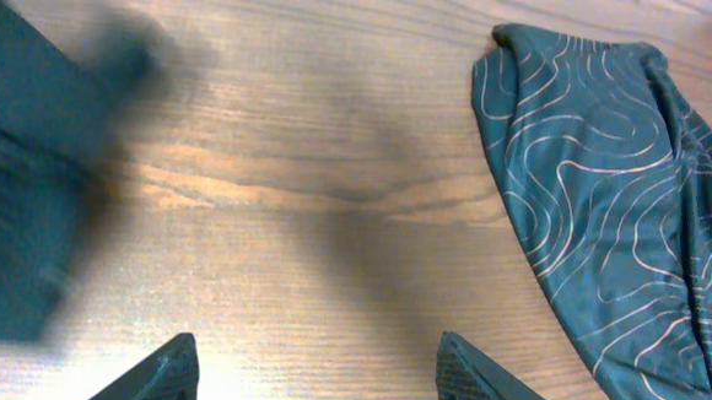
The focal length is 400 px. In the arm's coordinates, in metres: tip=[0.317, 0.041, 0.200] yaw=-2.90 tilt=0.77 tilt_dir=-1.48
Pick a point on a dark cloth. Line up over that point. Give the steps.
Dark cloth: pixel (595, 134)
Spot straight below the gripper: (274, 358)
Error right in the picture ≈ 0.262 m
Error up in the picture ≈ 0.183 m
Picture right, in the arm's axes = (cos(yaw), sin(yaw)) = (cos(-2.90), sin(-2.90)) = (-0.971, -0.239)
Picture up, in the arm's axes = (-sin(yaw), cos(yaw)) = (0.239, -0.971)
Move = error right × picture right + error up × picture up = 0.262 × (-0.971, -0.239) + 0.183 × (0.239, -0.971) = (-0.211, -0.240) m
New position = tip + move = (0.317, 0.041) + (-0.211, -0.240) = (0.106, -0.199) m
Length of the move = √((-0.211)² + (-0.240)²) = 0.320 m
Lined up to begin with (within 0.02 m)? 0.320 ≥ 0.02, so no
